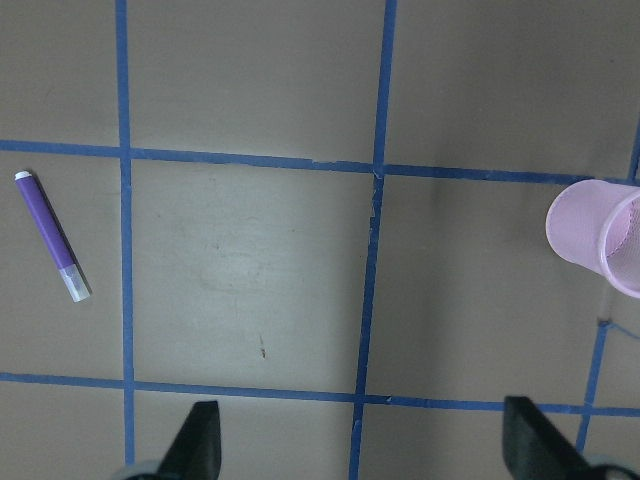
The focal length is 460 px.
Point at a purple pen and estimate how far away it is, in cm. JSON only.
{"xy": [51, 236], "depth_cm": 44.4}
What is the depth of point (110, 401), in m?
0.488
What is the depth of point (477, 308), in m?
0.466
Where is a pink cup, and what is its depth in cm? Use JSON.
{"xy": [600, 235], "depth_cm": 35.4}
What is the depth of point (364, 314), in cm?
46.8
